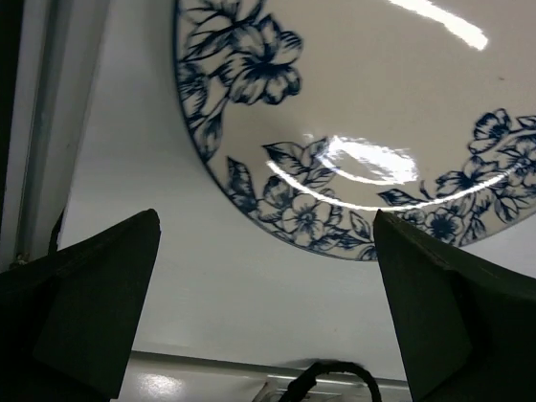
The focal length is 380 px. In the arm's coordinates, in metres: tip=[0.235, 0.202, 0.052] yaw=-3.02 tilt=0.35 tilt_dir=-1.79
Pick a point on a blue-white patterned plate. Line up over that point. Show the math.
Blue-white patterned plate: pixel (403, 78)
Spot straight below the gripper: (259, 180)
Error right in the picture: about 0.066 m
Error up in the picture: about 0.043 m
Picture right, in the arm's axes = (cos(yaw), sin(yaw)) = (cos(-3.02), sin(-3.02)) = (-0.993, -0.121)
Picture up, in the arm's axes = (-sin(yaw), cos(yaw)) = (0.121, -0.993)
Move = error right * picture right + error up * picture up = 0.066 * (-0.993, -0.121) + 0.043 * (0.121, -0.993) = (-0.060, -0.051) m
New position = tip + move = (0.235, 0.202) + (-0.060, -0.051) = (0.175, 0.151) m
Distance to move = sqrt((-0.060)^2 + (-0.051)^2) = 0.079 m
Lined up before the move (within 0.02 m)? 0.079 >= 0.02, so no
